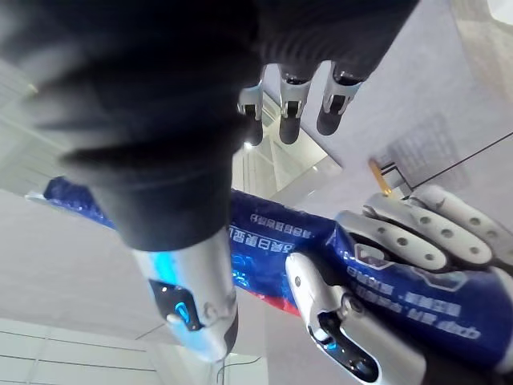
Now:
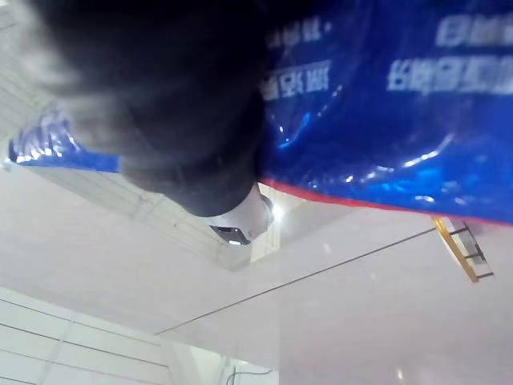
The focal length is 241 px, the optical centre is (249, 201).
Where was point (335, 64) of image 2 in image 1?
moved
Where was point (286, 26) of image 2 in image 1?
moved
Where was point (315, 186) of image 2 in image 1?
moved
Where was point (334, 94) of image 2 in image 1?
moved
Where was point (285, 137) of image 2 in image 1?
moved
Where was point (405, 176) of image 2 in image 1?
moved
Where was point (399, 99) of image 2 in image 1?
moved
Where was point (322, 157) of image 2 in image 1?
moved
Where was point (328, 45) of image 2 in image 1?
moved
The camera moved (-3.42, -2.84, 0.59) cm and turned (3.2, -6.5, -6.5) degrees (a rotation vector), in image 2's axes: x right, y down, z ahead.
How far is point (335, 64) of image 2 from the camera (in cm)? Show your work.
Same point in image 1: it moved, so can't triangulate
Estimated depth ~ 6.1 cm
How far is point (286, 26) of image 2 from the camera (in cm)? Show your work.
Same point in image 1: it moved, so can't triangulate
Estimated depth ~ 6.1 cm
